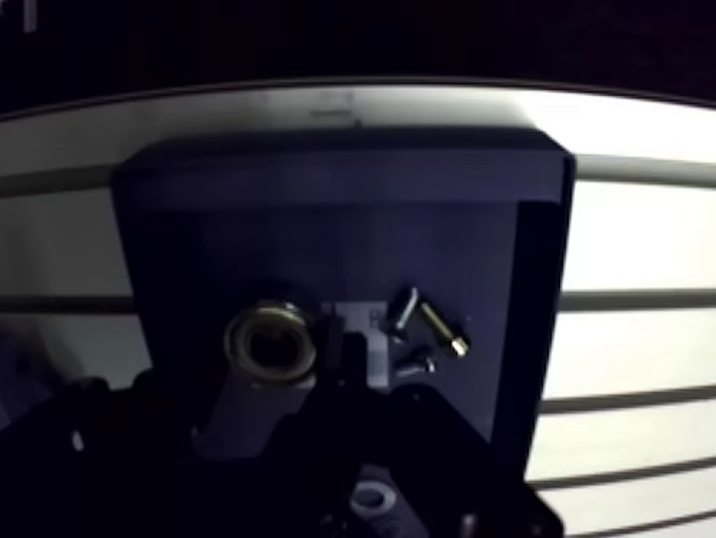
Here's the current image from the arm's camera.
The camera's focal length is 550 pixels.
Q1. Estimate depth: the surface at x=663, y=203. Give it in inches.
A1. 6.7 in

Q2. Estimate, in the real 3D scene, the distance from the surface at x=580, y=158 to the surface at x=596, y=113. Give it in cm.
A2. 1.6 cm

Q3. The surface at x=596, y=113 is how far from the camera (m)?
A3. 0.157 m

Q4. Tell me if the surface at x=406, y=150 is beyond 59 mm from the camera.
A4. yes

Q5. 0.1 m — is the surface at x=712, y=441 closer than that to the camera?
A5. no

